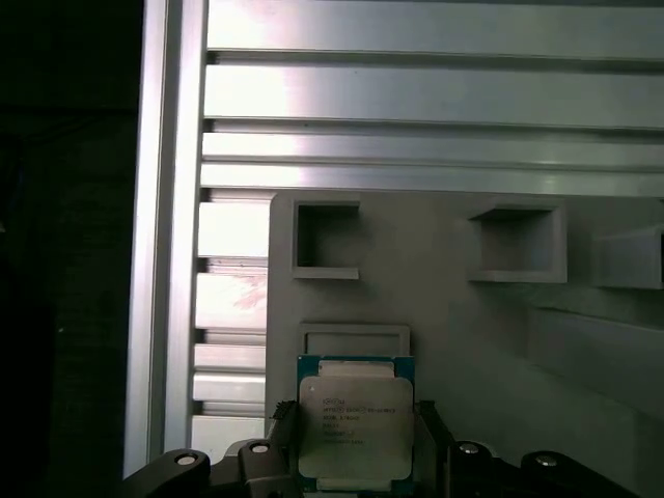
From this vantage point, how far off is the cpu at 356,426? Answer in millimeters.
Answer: 150 millimeters
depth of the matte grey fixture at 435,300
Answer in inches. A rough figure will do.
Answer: 9 inches
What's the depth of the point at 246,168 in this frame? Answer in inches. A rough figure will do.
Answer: 9 inches
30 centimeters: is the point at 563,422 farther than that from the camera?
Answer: No
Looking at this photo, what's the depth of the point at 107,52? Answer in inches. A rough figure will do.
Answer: 42 inches
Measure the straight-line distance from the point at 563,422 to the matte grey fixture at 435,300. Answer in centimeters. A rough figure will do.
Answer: 10 centimeters
